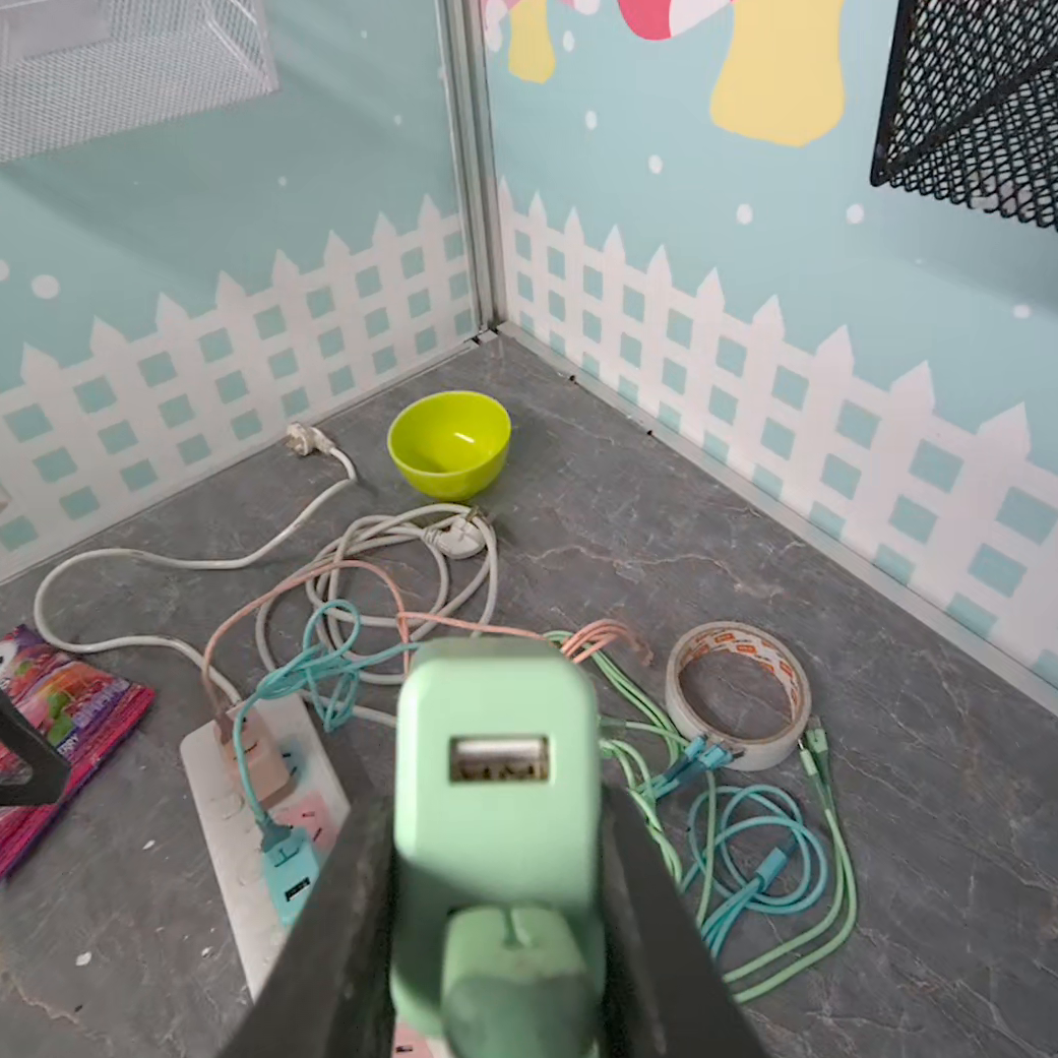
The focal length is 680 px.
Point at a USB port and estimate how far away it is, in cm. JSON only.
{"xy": [484, 759], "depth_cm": 8.6}
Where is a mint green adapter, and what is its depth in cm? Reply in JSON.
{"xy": [497, 818], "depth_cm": 8.3}
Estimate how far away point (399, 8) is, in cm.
65.9
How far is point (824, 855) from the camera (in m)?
0.398
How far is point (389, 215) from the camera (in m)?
0.756
